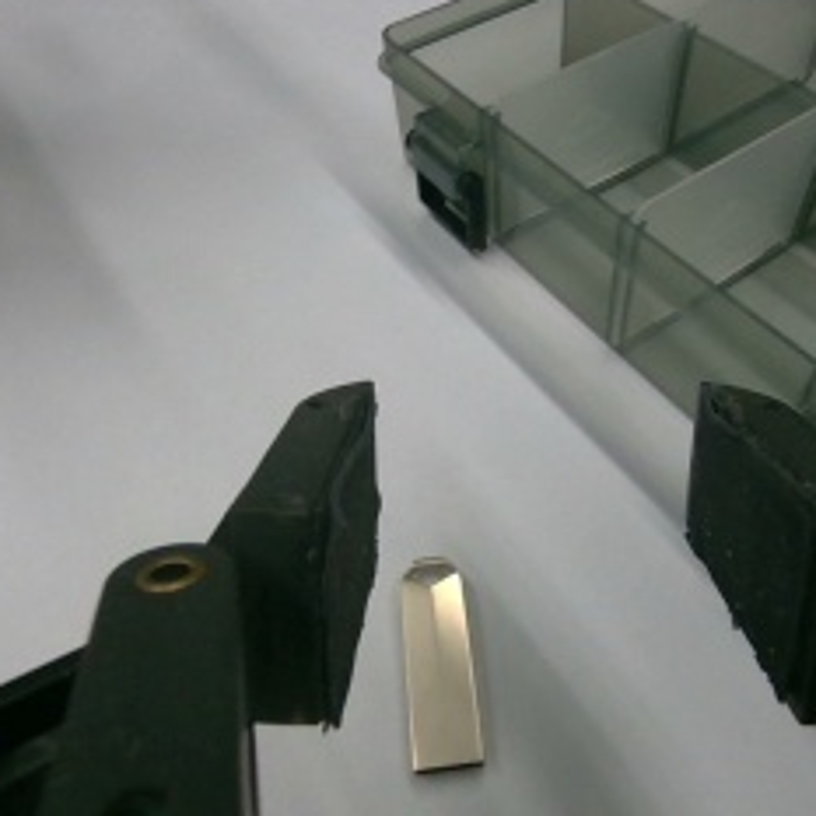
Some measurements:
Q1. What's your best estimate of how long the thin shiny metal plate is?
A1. I'd say 38 mm.

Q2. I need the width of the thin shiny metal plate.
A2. Roughly 12 mm.

